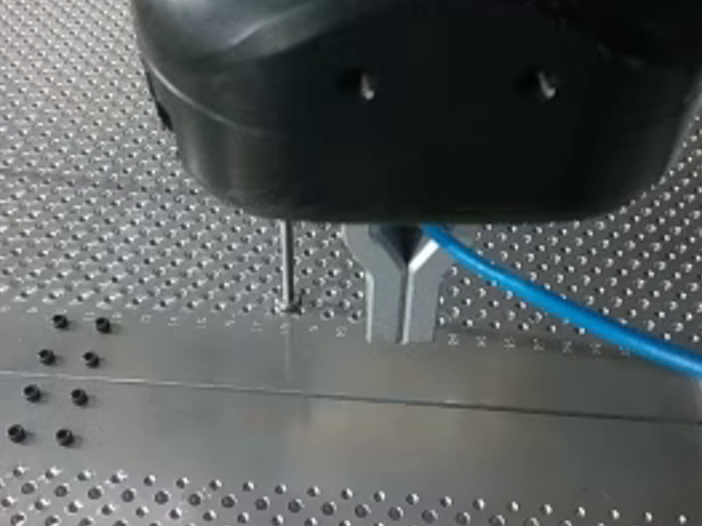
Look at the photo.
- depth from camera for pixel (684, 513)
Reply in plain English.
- Looking through the camera, pixel (684, 513) is about 49.3 cm away.
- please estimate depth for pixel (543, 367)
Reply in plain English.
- Pixel (543, 367) appears at a camera distance of 56.4 cm.
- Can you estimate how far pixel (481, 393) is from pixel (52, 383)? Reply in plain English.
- The actual distance between pixel (52, 383) and pixel (481, 393) is close to 28.7 cm.
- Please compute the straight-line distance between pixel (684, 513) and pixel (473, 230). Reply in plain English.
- From pixel (684, 513) to pixel (473, 230) it is 25.6 cm.
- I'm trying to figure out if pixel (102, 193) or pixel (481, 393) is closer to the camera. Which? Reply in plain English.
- Between pixel (102, 193) and pixel (481, 393), the one that comes first in depth is pixel (481, 393).
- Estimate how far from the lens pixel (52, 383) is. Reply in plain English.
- Pixel (52, 383) appears at a camera distance of 53.7 cm.
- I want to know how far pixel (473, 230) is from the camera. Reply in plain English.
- The depth of pixel (473, 230) is 64.7 cm.
